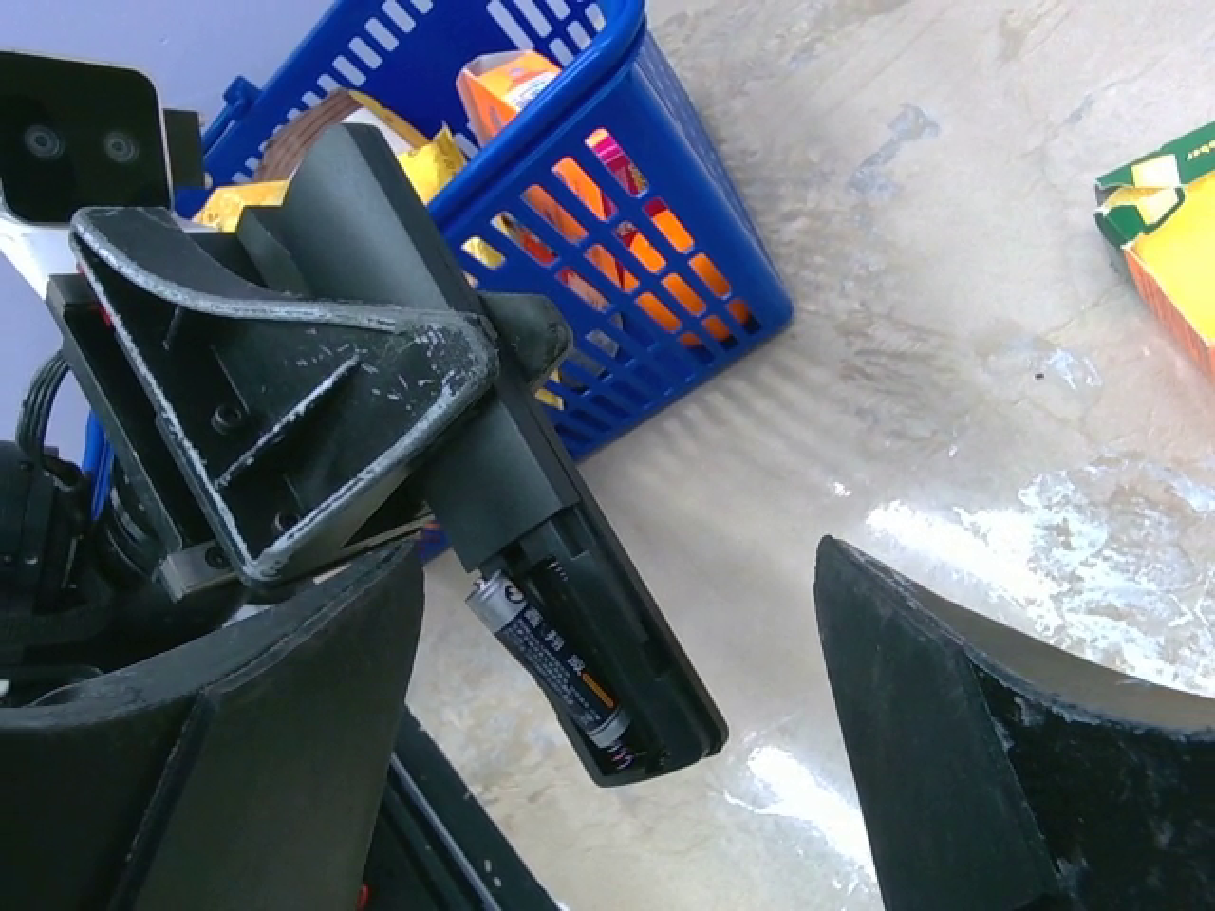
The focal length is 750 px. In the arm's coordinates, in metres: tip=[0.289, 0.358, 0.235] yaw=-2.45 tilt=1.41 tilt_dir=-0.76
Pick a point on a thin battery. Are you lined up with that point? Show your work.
Thin battery: at (504, 608)
Spot straight below the gripper: (615, 556)
Error right in the image ≈ -0.023 m
Error up in the image ≈ -0.009 m
Image right, in the arm's axes = (cos(yaw), sin(yaw)) = (cos(-2.45), sin(-2.45)) = (-0.770, -0.638)
Image up, in the arm's axes = (-sin(yaw), cos(yaw)) = (0.638, -0.770)
Move = error right * image right + error up * image up = -0.023 * (-0.770, -0.638) + (-0.009) * (0.638, -0.770) = (0.012, 0.022) m
Target = tip + move = (0.289, 0.358) + (0.012, 0.022) = (0.301, 0.380) m
Distance to move = sqrt(0.012^2 + 0.022^2) = 0.025 m
Lined up (within 0.02 m)? 0.025 >= 0.02, so no
